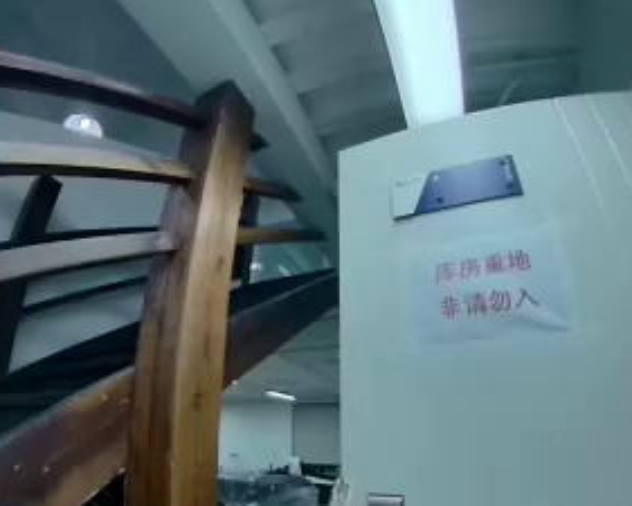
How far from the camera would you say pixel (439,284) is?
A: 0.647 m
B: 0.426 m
A: 0.647 m
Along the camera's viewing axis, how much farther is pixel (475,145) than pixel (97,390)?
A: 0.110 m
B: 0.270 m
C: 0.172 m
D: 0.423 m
C: 0.172 m
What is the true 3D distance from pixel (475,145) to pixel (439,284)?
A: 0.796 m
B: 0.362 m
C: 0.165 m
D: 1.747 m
B: 0.362 m
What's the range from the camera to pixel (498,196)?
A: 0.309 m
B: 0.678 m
B: 0.678 m
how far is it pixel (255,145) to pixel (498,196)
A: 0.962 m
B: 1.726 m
A: 0.962 m
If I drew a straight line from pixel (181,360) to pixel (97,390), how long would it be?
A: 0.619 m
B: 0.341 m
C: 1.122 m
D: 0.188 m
D: 0.188 m
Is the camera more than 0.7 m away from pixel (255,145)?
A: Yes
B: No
A: Yes
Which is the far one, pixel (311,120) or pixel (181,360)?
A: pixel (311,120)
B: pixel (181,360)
A: pixel (311,120)
